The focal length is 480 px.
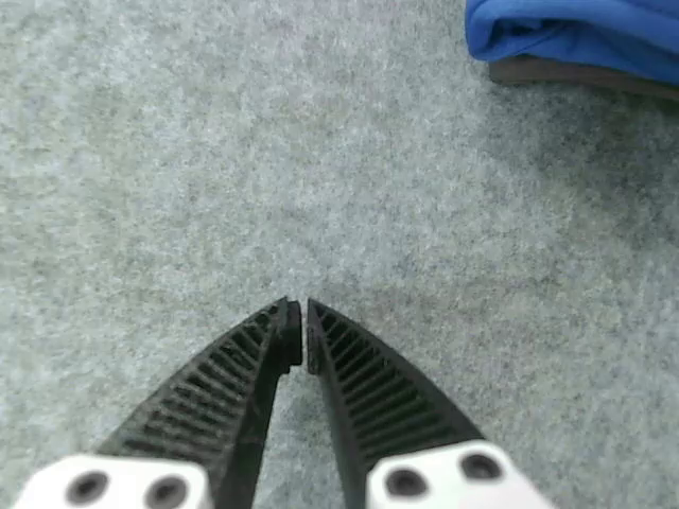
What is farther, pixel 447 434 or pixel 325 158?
pixel 325 158

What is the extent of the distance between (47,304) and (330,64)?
102 millimetres

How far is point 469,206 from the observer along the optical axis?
5.50 inches

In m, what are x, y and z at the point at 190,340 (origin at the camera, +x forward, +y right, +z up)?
(0.132, -0.039, -0.025)

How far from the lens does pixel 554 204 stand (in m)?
0.142

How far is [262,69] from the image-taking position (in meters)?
0.137

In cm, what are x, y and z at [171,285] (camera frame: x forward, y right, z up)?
(13.2, -4.5, -1.0)

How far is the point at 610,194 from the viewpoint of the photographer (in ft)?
0.471

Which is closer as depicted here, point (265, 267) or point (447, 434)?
point (447, 434)

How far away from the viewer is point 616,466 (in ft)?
0.455

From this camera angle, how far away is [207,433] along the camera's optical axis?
0.283 feet

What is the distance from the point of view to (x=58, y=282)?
0.130 m

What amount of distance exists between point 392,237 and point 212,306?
54 millimetres

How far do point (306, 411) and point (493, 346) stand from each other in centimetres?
5.6

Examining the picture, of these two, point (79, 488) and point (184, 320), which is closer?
point (79, 488)

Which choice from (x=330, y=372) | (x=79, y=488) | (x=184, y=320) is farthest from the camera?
(x=184, y=320)

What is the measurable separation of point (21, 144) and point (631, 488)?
197 mm

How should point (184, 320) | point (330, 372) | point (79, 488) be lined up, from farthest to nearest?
point (184, 320) → point (330, 372) → point (79, 488)

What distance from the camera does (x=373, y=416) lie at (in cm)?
9.2

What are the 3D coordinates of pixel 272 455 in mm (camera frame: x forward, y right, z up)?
(132, -17, -56)

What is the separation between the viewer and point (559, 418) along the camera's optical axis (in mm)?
138

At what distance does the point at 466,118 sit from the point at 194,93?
0.078 meters

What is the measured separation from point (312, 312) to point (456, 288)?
0.143ft
